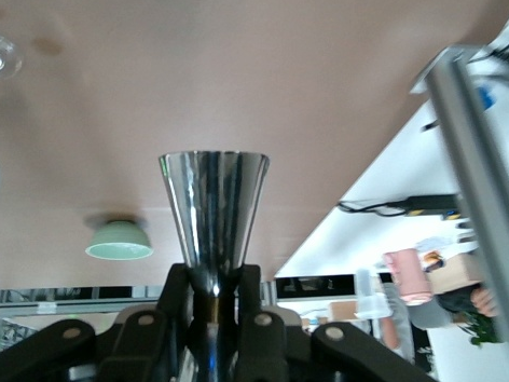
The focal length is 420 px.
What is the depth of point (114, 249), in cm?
88.2
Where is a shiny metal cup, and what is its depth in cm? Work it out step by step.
Position in the image: (214, 186)
Opposite edges: (214, 151), (214, 296)
Size in pixels = 296 - 151 = 145 px
True size ≈ 5.0 cm
Depth = focal length · true size / size in pixels = 420 · 5.0 / 145 = 14.5 cm
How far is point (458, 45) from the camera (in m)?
0.44
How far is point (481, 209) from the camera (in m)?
0.39
